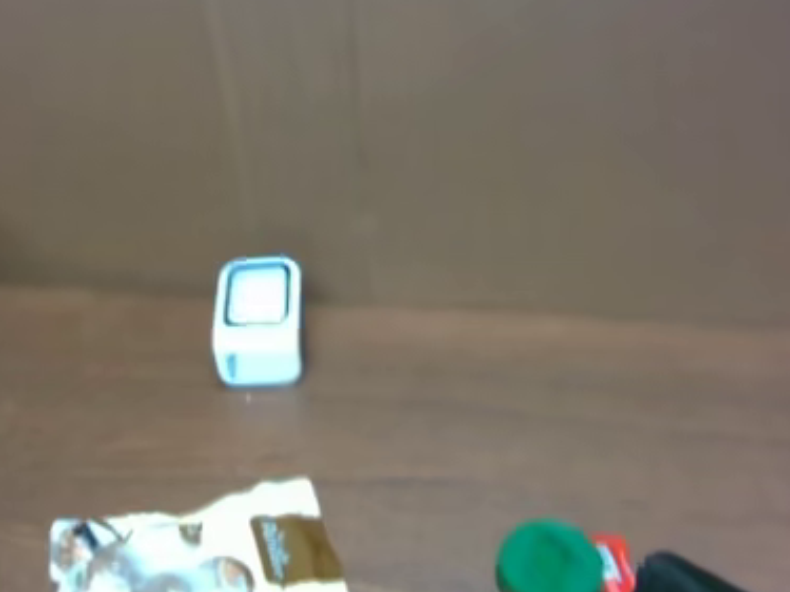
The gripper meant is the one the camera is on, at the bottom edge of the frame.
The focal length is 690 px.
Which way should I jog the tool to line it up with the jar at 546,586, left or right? Right
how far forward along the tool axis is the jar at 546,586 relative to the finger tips 25.2 cm
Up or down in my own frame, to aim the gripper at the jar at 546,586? Down
